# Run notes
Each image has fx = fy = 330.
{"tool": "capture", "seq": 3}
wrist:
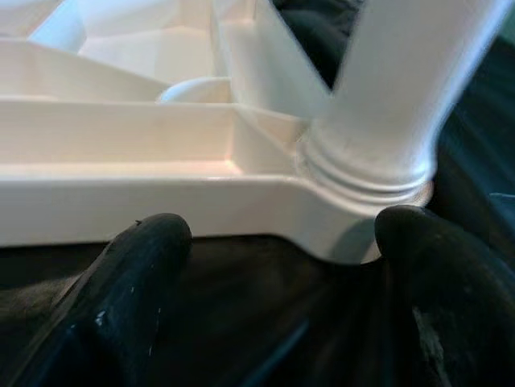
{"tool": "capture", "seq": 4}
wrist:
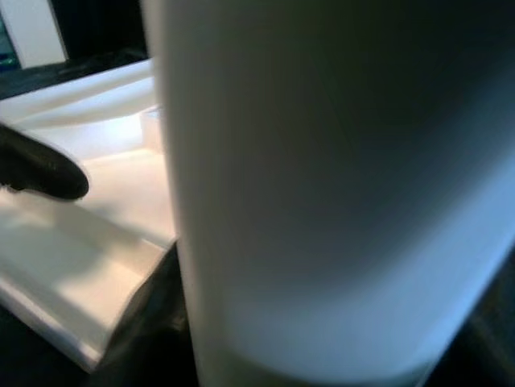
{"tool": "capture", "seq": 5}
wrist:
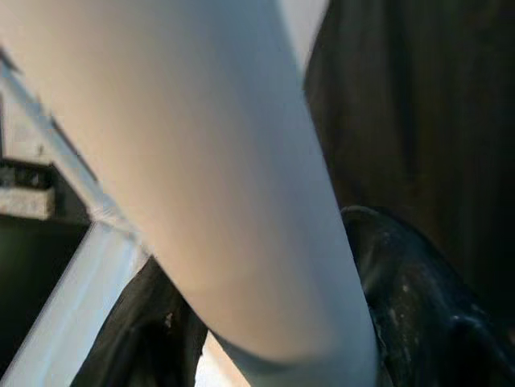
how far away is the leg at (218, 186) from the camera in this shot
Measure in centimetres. roughly 5.6 centimetres
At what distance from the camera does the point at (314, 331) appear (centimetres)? roughly 5.9 centimetres
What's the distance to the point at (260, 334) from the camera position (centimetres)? roughly 6.0 centimetres
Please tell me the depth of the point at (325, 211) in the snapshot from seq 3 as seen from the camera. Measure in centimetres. roughly 12.0 centimetres
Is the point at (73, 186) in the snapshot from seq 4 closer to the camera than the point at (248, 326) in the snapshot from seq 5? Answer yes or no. no
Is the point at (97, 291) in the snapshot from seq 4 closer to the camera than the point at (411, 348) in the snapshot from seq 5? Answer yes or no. no
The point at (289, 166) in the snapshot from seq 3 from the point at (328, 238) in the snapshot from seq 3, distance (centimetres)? roughly 3.2 centimetres
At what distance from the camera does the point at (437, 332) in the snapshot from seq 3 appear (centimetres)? roughly 7.0 centimetres
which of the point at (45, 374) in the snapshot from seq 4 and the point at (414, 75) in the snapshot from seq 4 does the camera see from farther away the point at (45, 374) in the snapshot from seq 4
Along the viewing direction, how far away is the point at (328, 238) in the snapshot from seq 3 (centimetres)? roughly 12.7 centimetres
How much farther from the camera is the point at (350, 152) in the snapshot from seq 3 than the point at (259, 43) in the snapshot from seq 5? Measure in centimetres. 5.4 centimetres
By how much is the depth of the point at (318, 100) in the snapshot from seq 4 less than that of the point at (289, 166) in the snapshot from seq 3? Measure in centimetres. 8.6 centimetres
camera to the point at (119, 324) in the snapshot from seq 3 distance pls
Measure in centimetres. roughly 6.1 centimetres
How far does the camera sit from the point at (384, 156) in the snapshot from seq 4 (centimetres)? roughly 4.6 centimetres
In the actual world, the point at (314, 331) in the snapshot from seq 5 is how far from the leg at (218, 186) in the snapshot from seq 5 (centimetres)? roughly 3.1 centimetres
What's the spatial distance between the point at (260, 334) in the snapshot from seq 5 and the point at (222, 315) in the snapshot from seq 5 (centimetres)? roughly 0.8 centimetres
